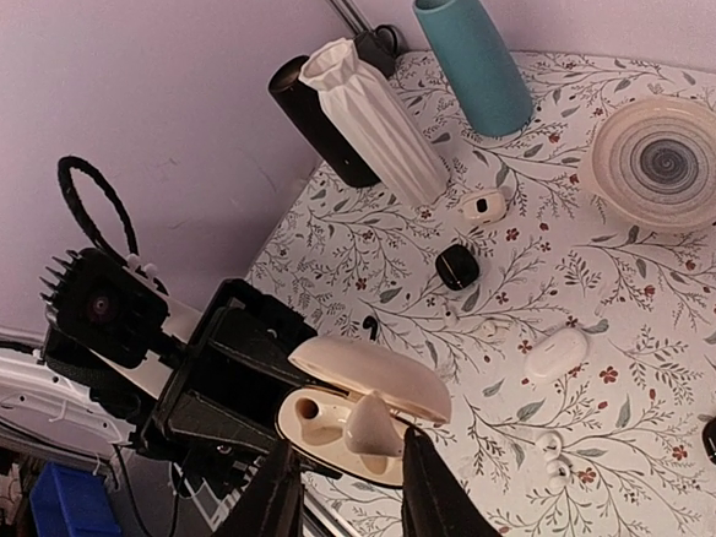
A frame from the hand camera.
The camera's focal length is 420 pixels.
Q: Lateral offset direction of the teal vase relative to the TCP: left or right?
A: right
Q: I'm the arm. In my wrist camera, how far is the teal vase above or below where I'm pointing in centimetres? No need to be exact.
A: up by 11
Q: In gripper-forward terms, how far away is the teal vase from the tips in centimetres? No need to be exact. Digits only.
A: 41
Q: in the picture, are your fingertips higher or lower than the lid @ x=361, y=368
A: lower
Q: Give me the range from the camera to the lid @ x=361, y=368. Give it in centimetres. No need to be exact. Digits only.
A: 11
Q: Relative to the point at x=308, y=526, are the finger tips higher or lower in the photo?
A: higher
